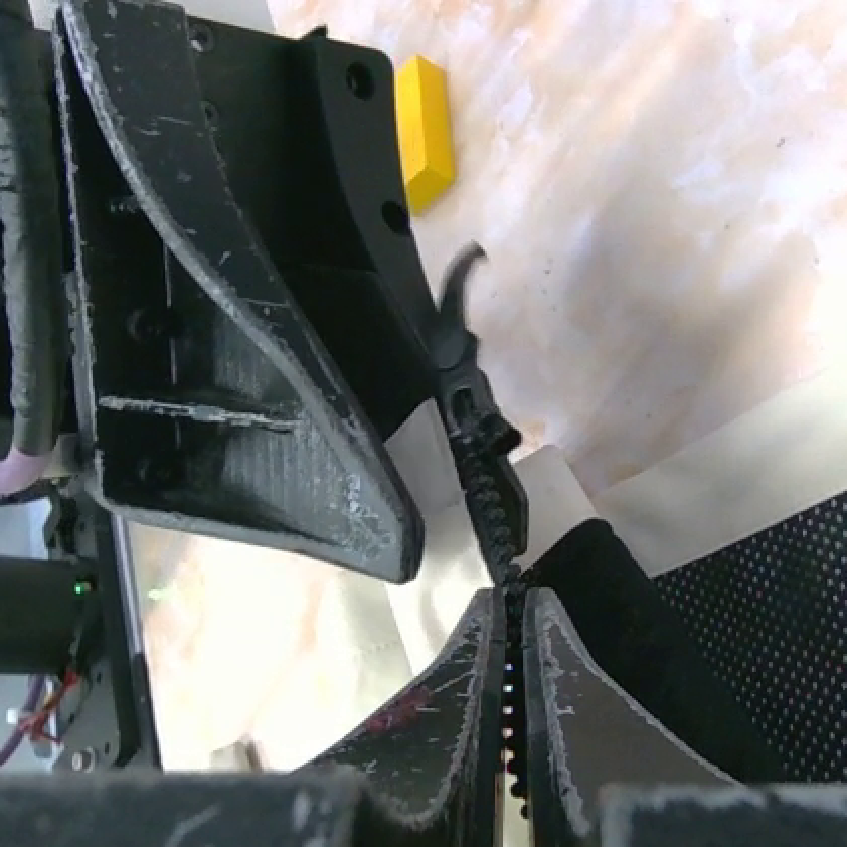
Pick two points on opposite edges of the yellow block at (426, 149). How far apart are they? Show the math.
Real size ≈ 5.5 cm
Edges: (416, 57), (432, 203)
Size in pixels = √((432 - 416)² + (203 - 57)²) = 147 px
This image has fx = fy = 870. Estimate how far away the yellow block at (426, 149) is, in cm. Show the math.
Depth = focal length · real size / size in pixels = 870 · 5.5 / 147 = 32.6 cm
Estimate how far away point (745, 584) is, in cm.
19.4
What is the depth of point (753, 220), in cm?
20.9
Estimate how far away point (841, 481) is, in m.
0.181
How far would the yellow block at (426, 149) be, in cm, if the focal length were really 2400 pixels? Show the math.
Depth = focal length · real size / size in pixels = 2400 · 5.5 / 147 = 89.8 cm
